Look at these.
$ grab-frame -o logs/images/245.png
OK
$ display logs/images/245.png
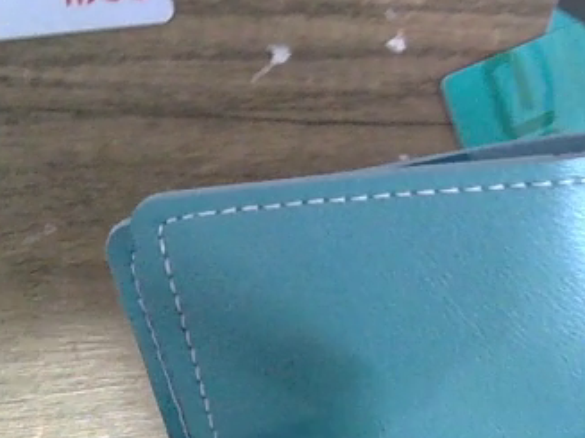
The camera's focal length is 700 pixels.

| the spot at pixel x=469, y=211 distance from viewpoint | 88 millimetres |
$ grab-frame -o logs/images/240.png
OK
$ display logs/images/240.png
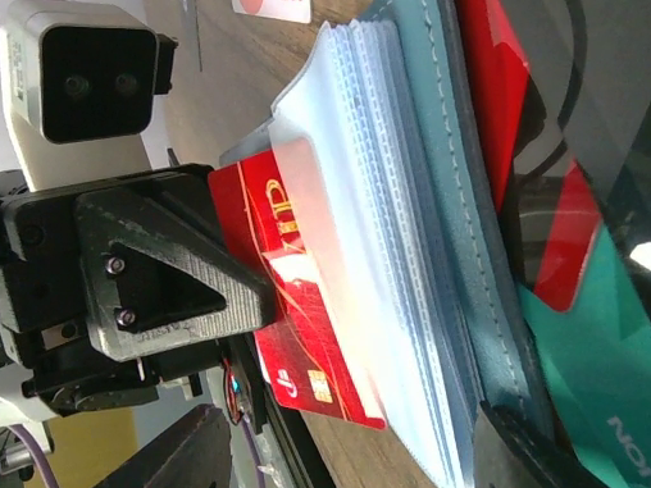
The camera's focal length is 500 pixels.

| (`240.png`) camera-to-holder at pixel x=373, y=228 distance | 98 millimetres |
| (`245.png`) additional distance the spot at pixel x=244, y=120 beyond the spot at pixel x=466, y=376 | 81 millimetres |
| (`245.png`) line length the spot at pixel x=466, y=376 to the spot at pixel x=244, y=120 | 100 millimetres |
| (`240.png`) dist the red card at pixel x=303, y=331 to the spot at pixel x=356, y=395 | 26 millimetres |
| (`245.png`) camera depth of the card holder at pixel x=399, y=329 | 94 millimetres |
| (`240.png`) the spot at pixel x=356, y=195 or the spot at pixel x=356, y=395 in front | the spot at pixel x=356, y=195 |
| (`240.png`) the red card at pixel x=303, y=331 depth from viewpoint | 154 millimetres |
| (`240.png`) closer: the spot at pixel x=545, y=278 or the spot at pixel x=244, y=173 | the spot at pixel x=545, y=278 |
